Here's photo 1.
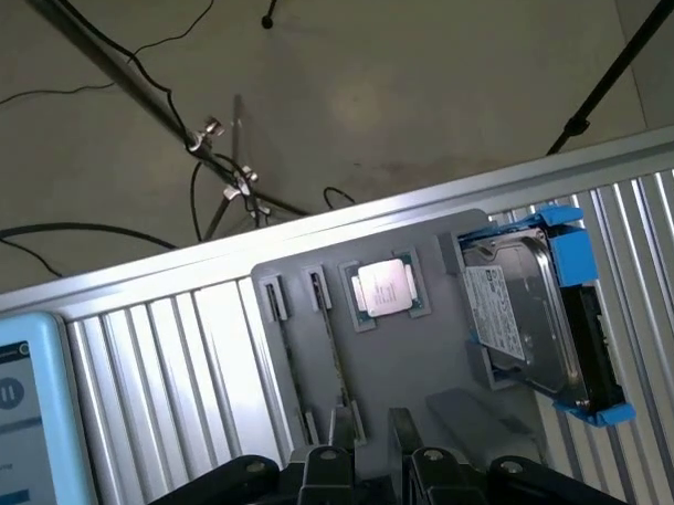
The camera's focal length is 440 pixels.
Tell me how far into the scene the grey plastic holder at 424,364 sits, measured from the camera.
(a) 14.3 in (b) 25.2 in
(a)
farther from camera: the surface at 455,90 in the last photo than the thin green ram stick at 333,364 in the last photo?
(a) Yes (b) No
(a)
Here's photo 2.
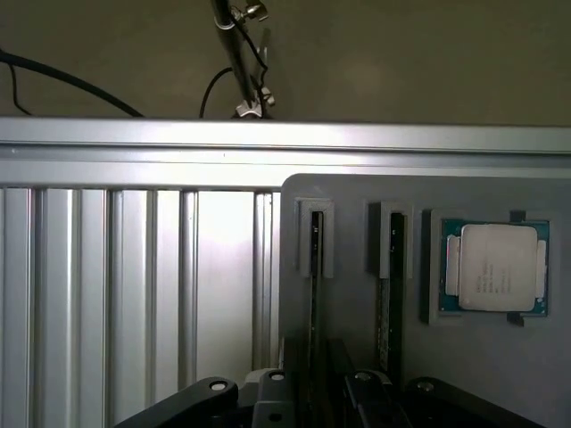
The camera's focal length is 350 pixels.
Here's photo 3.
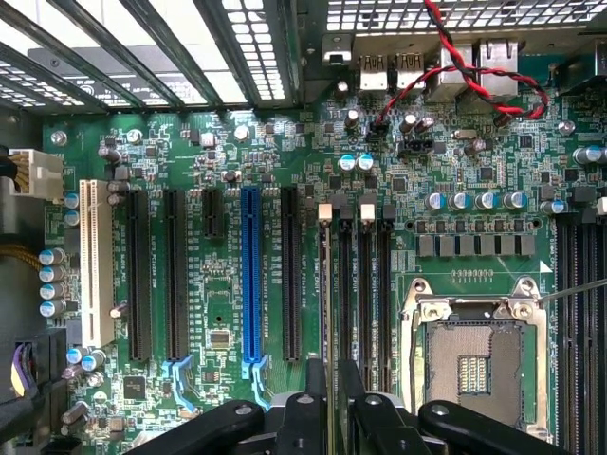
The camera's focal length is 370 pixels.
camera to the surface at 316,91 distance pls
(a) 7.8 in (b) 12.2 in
(a)
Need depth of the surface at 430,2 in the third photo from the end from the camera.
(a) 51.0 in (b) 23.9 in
(a)
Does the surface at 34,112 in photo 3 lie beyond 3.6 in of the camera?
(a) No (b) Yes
(b)
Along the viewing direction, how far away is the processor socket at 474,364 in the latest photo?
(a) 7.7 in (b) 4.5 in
(a)
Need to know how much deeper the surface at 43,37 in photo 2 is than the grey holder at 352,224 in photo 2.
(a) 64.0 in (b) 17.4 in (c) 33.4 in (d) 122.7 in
(c)
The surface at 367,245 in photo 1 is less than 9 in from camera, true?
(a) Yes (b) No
(b)
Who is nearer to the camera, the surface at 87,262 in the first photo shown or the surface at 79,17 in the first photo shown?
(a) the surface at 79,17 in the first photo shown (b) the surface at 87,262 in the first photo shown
(a)
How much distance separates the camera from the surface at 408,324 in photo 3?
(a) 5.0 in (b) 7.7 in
(b)
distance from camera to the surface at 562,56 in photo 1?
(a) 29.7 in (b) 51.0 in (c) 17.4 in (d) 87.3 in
(b)
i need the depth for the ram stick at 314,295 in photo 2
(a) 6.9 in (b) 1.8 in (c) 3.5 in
(a)
